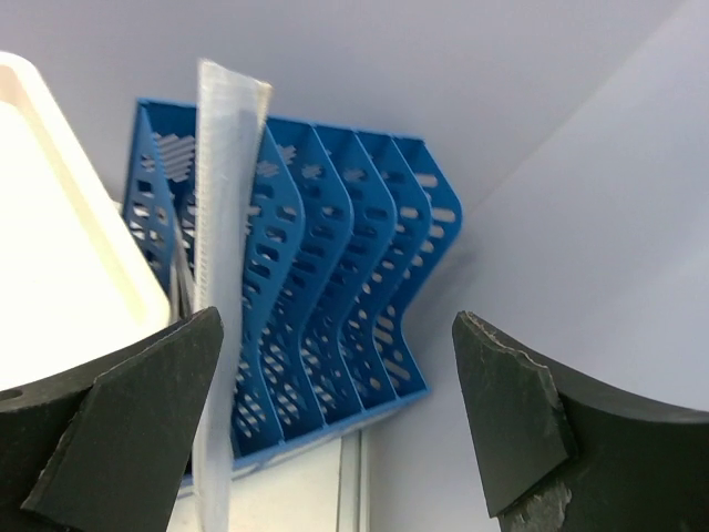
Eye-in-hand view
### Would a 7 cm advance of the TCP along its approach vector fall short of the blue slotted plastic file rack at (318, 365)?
Yes.

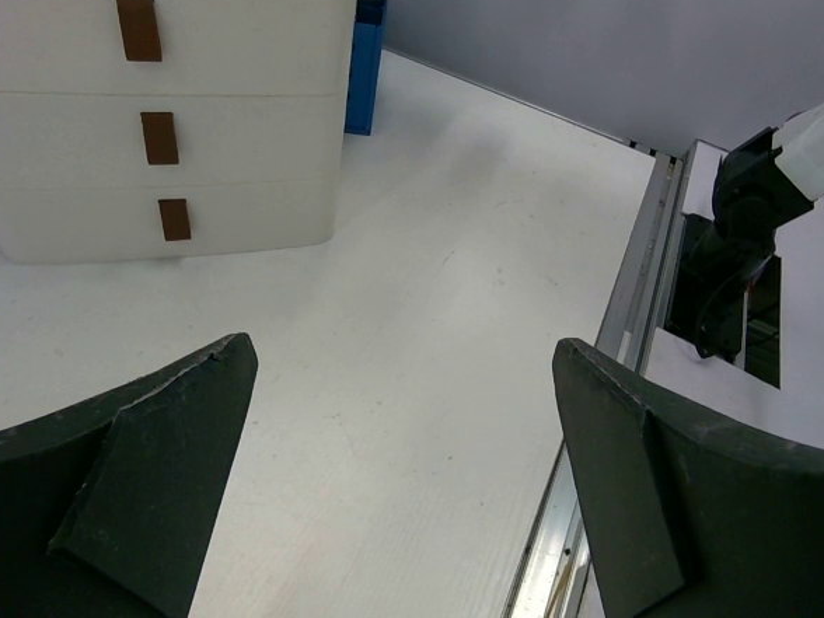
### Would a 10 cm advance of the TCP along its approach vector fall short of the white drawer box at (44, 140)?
Yes.

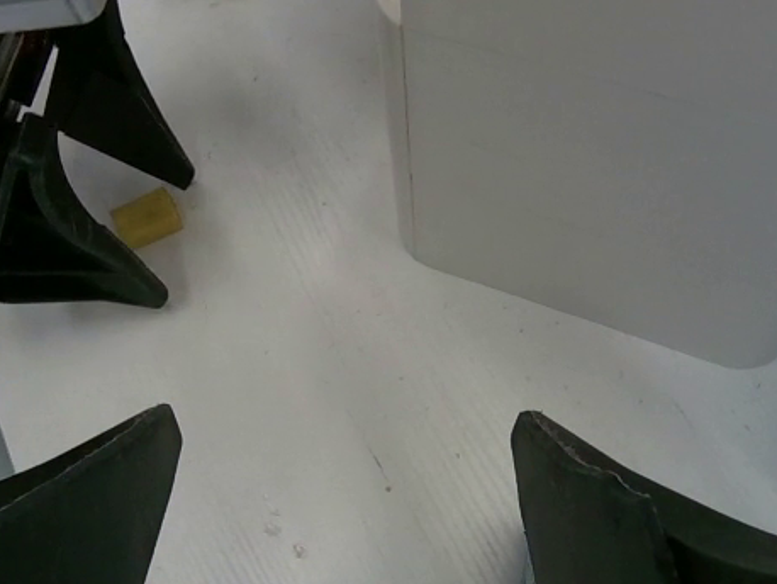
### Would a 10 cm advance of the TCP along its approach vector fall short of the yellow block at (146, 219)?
Yes.

